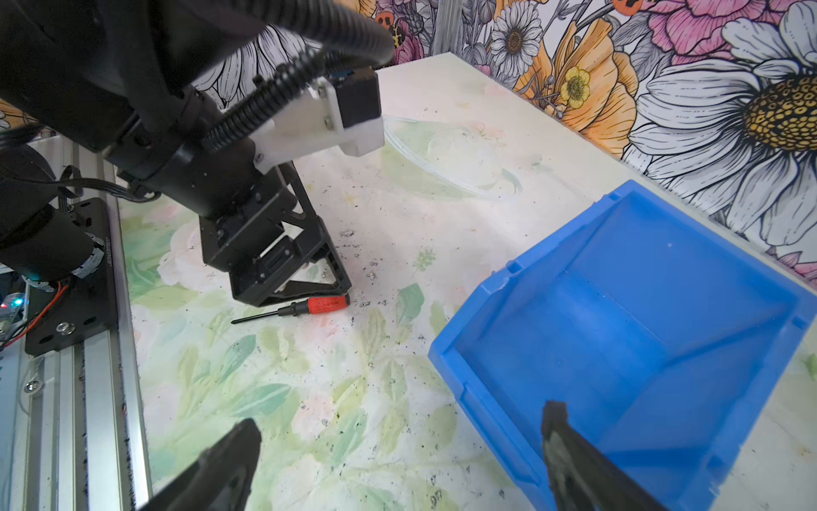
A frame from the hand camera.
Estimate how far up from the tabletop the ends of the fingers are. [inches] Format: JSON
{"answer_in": 7}

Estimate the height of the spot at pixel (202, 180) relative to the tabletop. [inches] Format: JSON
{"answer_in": 7}

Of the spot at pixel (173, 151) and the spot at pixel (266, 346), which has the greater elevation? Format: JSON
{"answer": "spot at pixel (173, 151)"}

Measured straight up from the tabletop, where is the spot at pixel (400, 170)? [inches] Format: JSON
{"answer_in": 0}

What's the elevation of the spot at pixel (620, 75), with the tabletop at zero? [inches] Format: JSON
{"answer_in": 3}

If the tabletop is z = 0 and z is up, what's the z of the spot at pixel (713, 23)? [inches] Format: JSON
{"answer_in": 7}

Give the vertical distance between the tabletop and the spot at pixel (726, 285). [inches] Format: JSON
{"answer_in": 4}

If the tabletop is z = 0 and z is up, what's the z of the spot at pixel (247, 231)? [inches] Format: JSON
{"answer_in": 6}

